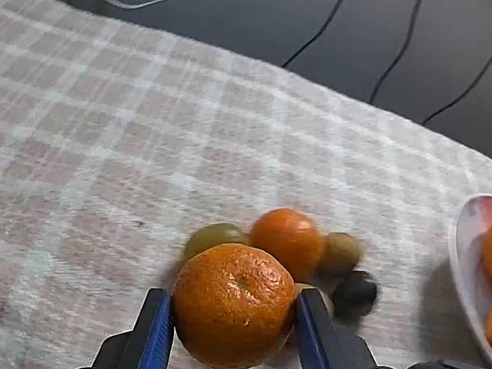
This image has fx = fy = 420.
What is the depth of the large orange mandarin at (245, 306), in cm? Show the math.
Physical size ≈ 3.4 cm
Endpoints: (173, 306), (293, 306)
Apparent size = 293 - 173 = 120 px
Distance = focal length * physical size / apparent size = 420 * 3.4 / 120 = 11.9 cm
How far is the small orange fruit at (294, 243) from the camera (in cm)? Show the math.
Physical size ≈ 3.5 cm
Endpoints: (261, 216), (318, 262)
Apparent size = sqrt((318 - 261)^2 + (262 - 216)^2) = 73 px
Distance = focal length * physical size / apparent size = 420 * 3.5 / 73 = 20.1 cm
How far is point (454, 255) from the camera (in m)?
0.21
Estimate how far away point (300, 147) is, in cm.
28.6
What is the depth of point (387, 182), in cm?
29.3
